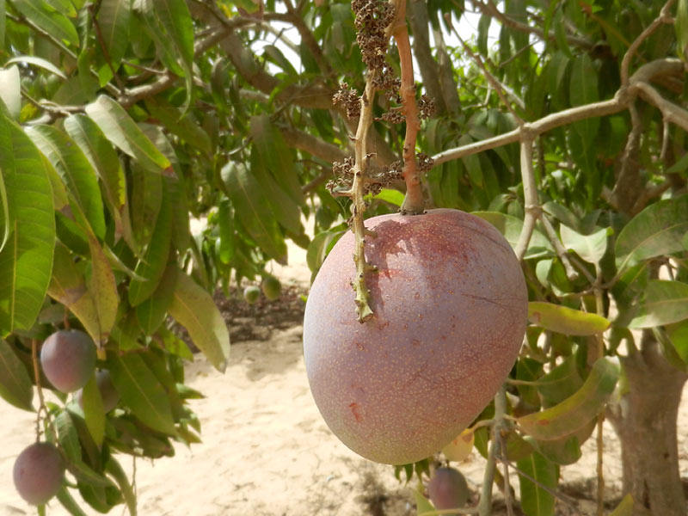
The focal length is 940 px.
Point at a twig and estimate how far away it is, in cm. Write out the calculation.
Pixel: (527, 196)
Edges: (522, 124), (522, 260)
Apparent size = 260 - 124 = 136 px
Actual size ≈ 11.4 cm
Distance = focal length · actual size / apparent size = 940 · 11.4 / 136 = 78.8 cm
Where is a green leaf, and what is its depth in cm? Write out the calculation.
Pixel: (102, 166)
Edges: (78, 114), (130, 245)
Apparent size = √((130 - 78)² + (245 - 114)²) = 141 px
Actual size ≈ 12.7 cm
Distance = focal length · actual size / apparent size = 940 · 12.7 / 141 = 84.7 cm
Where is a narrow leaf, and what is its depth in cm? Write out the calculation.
Pixel: (153, 257)
Edges: (135, 305), (163, 191)
Apparent size = √((163 - 135)² + (305 - 191)²) = 117 px
Actual size ≈ 12.8 cm
Distance = focal length · actual size / apparent size = 940 · 12.8 / 117 = 102.8 cm
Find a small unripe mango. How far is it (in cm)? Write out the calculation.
Pixel: (39, 473)
Edges: (32, 504), (45, 443)
Apparent size = √((45 - 32)² + (504 - 443)²) = 62 px
Actual size ≈ 8.2 cm
Distance = focal length · actual size / apparent size = 940 · 8.2 / 62 = 124.3 cm
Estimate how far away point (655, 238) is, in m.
0.828
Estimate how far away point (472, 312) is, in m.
0.591
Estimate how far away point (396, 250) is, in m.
0.598
